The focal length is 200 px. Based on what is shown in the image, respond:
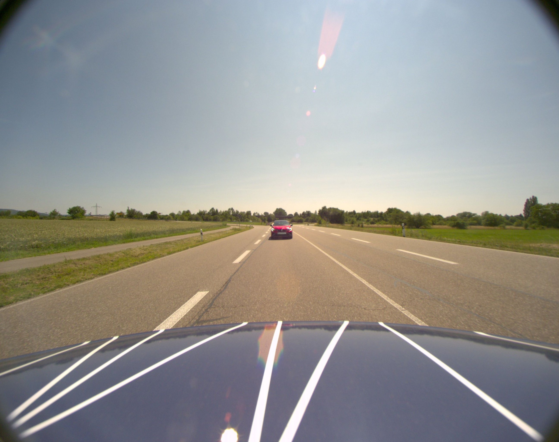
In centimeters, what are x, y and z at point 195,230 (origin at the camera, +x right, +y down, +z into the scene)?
(-1352, 117, 3137)

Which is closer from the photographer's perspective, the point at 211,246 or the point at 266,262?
the point at 266,262

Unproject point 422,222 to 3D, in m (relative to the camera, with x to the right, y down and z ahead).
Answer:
(51.47, -0.10, 71.10)

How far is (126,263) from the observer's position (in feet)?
29.8

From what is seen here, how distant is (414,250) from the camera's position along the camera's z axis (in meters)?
9.48

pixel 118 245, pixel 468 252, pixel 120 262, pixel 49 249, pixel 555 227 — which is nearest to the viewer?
pixel 468 252

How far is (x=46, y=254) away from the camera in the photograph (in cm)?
1033

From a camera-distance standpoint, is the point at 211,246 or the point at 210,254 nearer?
the point at 210,254

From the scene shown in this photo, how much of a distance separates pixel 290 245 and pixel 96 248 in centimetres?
1262

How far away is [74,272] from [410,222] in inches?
3380

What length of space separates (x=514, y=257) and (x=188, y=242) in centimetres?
1960

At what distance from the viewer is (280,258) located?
8498 millimetres

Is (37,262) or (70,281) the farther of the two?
(37,262)

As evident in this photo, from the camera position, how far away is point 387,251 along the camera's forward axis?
30.7ft

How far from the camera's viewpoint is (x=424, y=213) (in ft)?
228

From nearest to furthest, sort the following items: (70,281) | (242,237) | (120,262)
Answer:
(70,281), (120,262), (242,237)

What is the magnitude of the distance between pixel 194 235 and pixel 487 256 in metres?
24.1

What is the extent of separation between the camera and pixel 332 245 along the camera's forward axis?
39.3 ft

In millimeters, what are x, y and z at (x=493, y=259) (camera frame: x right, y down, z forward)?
(7895, 1336, 7262)

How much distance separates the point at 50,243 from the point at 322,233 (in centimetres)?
2201

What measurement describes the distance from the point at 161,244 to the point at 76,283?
9364 mm

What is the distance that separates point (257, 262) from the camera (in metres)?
7.97

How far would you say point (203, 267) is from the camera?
730 centimetres
